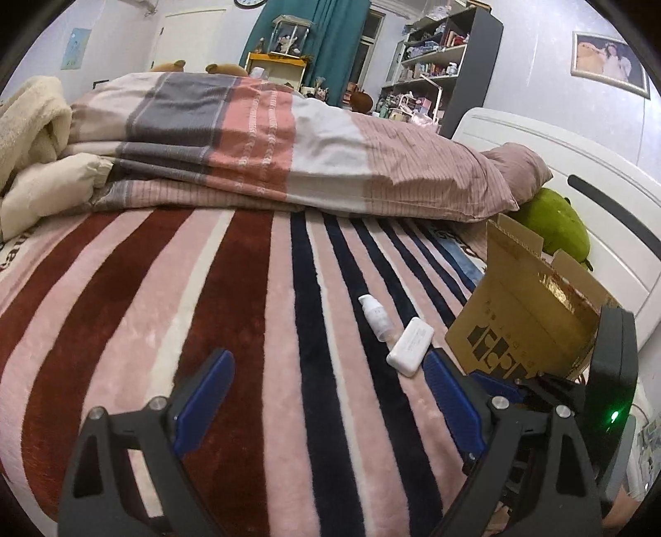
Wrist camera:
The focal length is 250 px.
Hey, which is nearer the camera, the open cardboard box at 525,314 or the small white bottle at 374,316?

the open cardboard box

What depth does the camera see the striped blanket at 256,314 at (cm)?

about 25.3 cm

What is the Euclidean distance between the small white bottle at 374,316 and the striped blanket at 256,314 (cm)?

about 12.9 cm

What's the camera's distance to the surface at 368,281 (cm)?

about 36.6 cm

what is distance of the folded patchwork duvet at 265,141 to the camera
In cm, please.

about 42.7 cm

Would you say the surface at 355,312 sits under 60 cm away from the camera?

yes

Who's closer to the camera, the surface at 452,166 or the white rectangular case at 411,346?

the white rectangular case at 411,346

